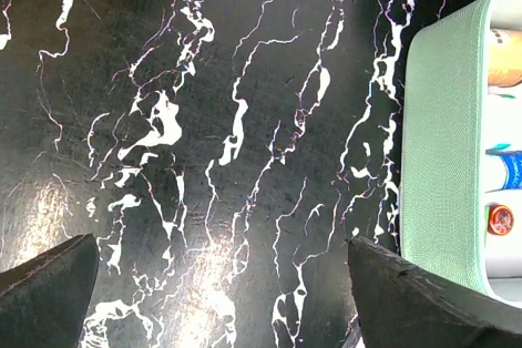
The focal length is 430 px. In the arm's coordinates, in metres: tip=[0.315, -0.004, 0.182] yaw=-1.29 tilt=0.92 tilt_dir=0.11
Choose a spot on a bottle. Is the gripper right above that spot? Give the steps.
Bottle: at (520, 59)
Going straight down, the gripper lands at: (169, 221)
Offset right in the image ≈ 0.256 m
Offset up in the image ≈ 0.126 m
Image right, in the arm's axes = (cos(yaw), sin(yaw)) = (cos(-1.29), sin(-1.29)) = (0.277, -0.961)
Image up, in the arm's axes = (-sin(yaw), cos(yaw)) = (0.961, 0.277)
Move = offset right × image right + offset up × image up = 0.256 × (0.277, -0.961) + 0.126 × (0.961, 0.277) = (0.192, -0.211) m
Target = tip + move = (0.315, -0.004) + (0.192, -0.211) = (0.507, -0.215) m
Distance to move = √(0.192² + (-0.211)²) = 0.285 m
Lined up (within 0.02 m)? 0.285 ≥ 0.02, so no
